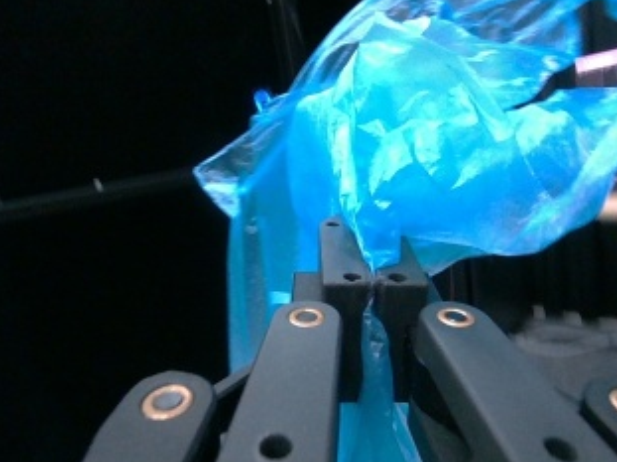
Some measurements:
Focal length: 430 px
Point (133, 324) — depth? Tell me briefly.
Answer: The depth is 1.30 meters.
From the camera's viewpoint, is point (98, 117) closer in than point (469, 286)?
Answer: yes
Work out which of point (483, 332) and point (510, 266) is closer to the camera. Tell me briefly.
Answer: It's point (483, 332).
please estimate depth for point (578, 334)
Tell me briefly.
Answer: It's roughly 1.96 meters from the lens.
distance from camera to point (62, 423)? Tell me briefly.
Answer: Looks like 1.18 meters.
